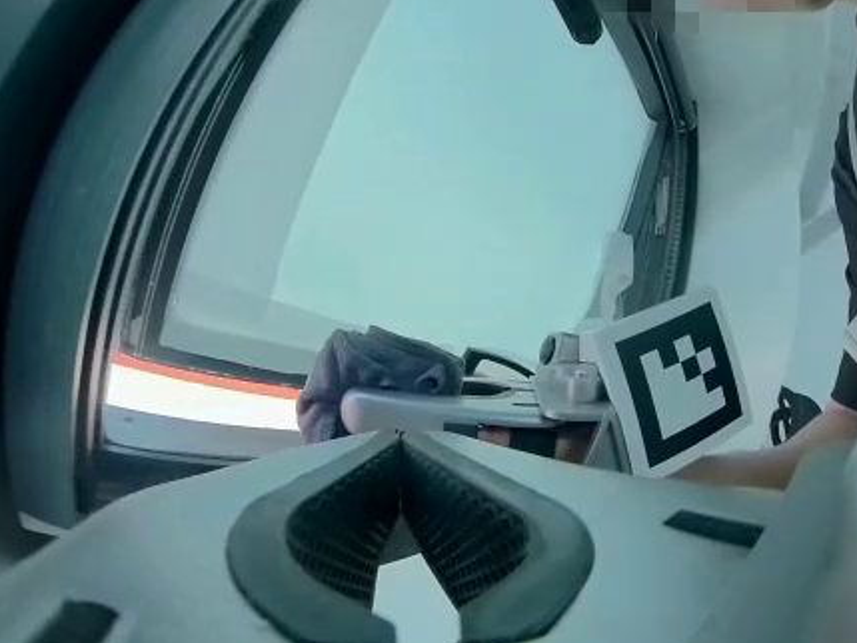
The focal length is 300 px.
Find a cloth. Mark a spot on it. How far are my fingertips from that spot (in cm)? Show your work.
Where the fingertips would meet: at (417, 419), depth: about 11.0 cm
Cloth: at (384, 360), depth: about 15.7 cm
Ahead = object depth - fingertip depth = 15.7 - 11.0 = 4.7 cm
Right of the fingertips: about -1.4 cm
Down from the fingertips: about -1.1 cm
Straight-line distance = sqrt(ahead^2 + right^2 + down^2) = sqrt(4.7^2 + (-1.4)^2 + (-1.1)^2) = 5.0 cm
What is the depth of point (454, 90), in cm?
32.3
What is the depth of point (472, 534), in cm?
6.8
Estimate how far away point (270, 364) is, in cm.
26.9
